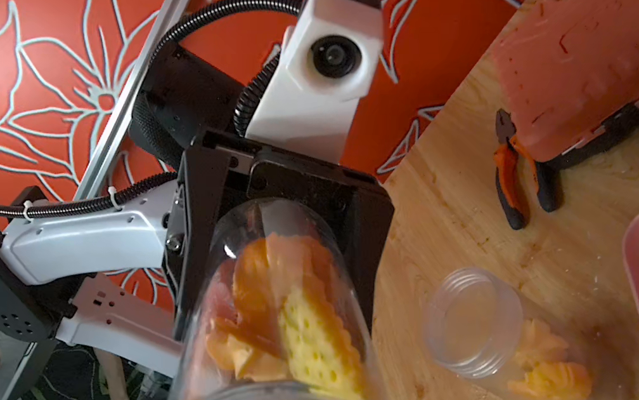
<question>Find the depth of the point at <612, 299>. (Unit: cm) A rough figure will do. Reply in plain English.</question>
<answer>Looking through the camera, the point at <612, 299> is about 34 centimetres away.</answer>
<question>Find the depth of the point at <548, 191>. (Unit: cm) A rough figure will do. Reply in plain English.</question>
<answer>Looking through the camera, the point at <548, 191> is about 42 centimetres away.</answer>
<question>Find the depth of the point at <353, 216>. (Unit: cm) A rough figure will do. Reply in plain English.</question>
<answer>Looking through the camera, the point at <353, 216> is about 20 centimetres away.</answer>
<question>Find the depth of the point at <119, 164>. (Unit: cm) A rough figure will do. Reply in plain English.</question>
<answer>Looking through the camera, the point at <119, 164> is about 71 centimetres away.</answer>
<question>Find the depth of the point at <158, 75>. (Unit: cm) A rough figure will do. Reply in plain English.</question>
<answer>Looking through the camera, the point at <158, 75> is about 26 centimetres away.</answer>
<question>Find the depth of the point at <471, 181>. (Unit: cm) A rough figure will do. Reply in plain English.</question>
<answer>Looking through the camera, the point at <471, 181> is about 54 centimetres away.</answer>
